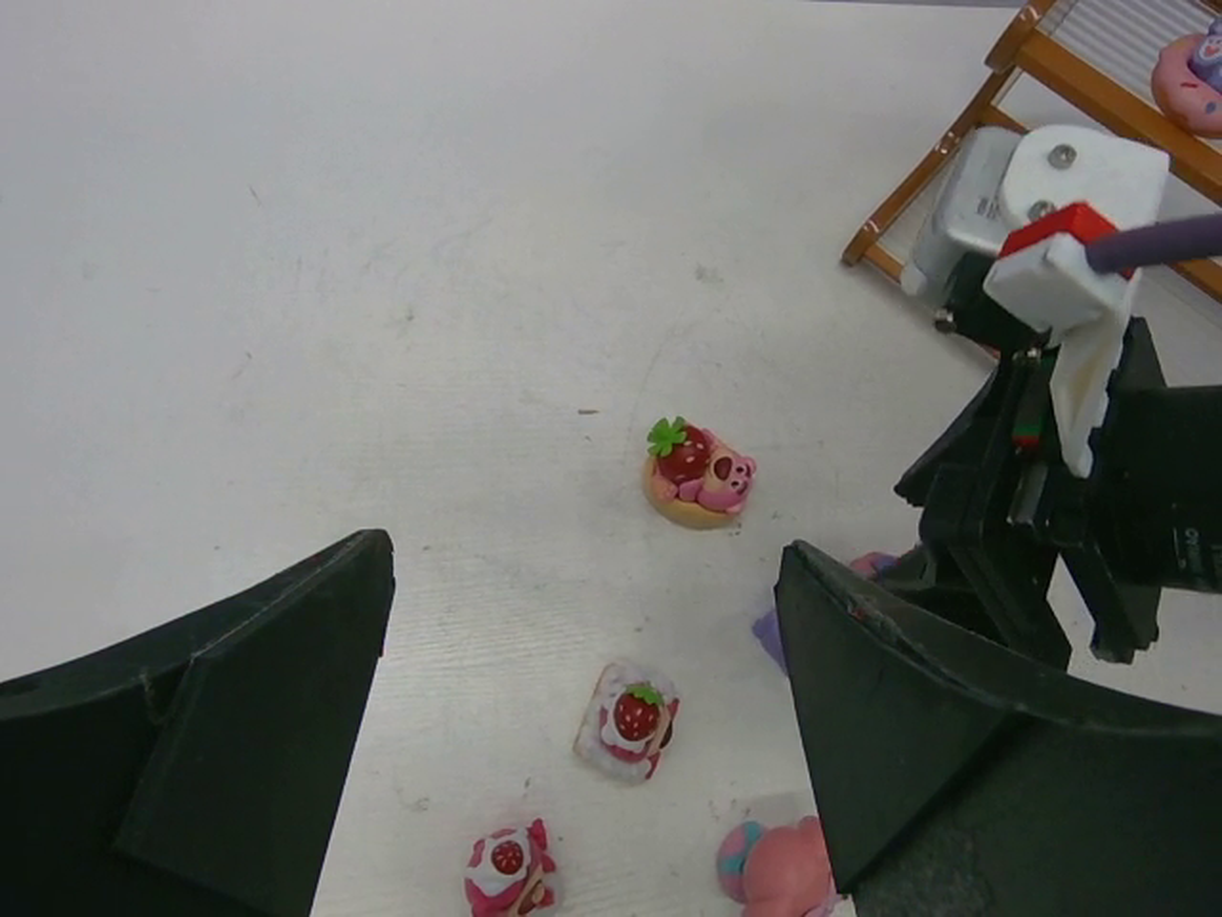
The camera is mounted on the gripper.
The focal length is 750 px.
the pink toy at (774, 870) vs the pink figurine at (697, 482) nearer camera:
the pink toy
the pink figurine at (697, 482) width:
5.9 centimetres
